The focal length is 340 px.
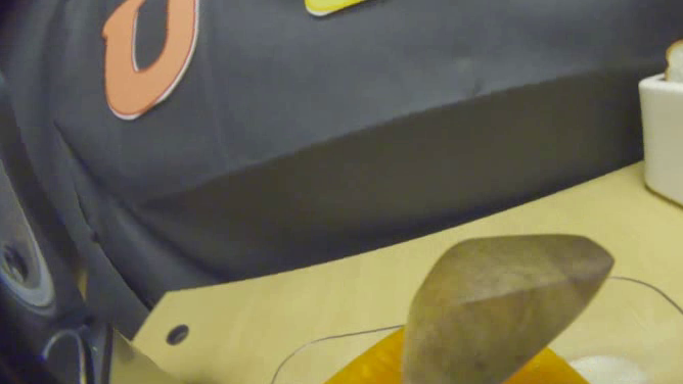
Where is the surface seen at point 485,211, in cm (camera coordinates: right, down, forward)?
(20.1, 3.1, 44.1)

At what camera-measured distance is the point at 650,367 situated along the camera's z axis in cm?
12.3

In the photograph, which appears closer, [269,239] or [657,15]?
[657,15]

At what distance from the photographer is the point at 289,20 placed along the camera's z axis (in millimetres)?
387

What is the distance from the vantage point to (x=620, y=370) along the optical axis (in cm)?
13.8

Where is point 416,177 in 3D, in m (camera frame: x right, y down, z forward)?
(0.098, -0.023, 0.431)

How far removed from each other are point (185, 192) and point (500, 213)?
50.9 cm

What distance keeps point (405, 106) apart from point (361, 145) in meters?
0.079

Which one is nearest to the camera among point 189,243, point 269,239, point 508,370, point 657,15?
point 508,370

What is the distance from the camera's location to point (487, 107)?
0.358 metres

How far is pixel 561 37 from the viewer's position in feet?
0.949

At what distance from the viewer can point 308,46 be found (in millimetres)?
392

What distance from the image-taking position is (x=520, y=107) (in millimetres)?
346

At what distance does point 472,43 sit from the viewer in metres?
0.330

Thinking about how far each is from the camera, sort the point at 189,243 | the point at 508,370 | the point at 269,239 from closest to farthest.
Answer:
the point at 508,370 → the point at 269,239 → the point at 189,243

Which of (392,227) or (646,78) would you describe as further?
(392,227)

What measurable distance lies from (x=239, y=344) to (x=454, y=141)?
39.4 centimetres

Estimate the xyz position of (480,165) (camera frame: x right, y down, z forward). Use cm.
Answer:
(17.6, -4.0, 40.3)

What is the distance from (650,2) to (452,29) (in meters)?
0.270

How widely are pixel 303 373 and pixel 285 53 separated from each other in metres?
0.414

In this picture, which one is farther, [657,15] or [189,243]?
[189,243]

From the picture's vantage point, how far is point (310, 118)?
1.400 ft

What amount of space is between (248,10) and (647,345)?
601 millimetres
